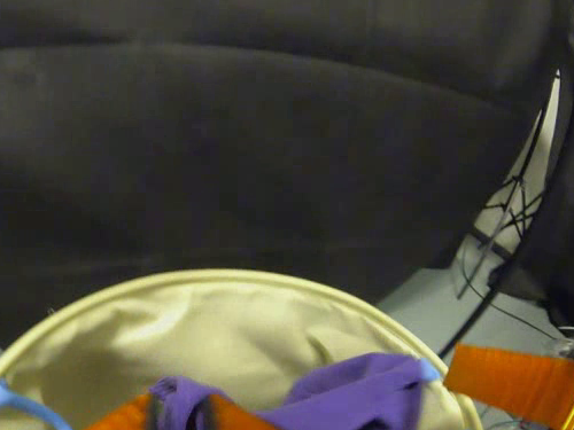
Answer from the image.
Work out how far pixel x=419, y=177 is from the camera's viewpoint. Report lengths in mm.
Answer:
635
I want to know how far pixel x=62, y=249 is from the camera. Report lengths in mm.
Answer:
427
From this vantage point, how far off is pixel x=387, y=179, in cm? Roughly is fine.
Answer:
62
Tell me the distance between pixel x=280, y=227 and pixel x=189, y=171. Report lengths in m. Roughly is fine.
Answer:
0.19
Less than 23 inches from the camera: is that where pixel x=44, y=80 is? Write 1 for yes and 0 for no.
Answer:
1
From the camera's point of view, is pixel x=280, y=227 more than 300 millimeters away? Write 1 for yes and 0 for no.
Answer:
1
